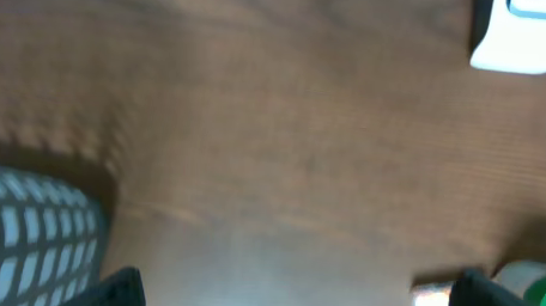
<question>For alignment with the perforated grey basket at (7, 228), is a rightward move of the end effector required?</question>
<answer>No</answer>
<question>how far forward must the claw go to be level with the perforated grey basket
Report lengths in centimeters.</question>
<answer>11.9 centimeters</answer>
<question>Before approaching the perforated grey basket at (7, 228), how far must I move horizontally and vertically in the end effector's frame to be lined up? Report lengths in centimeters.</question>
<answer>Left: 17.4 centimeters and down: 7.3 centimeters</answer>
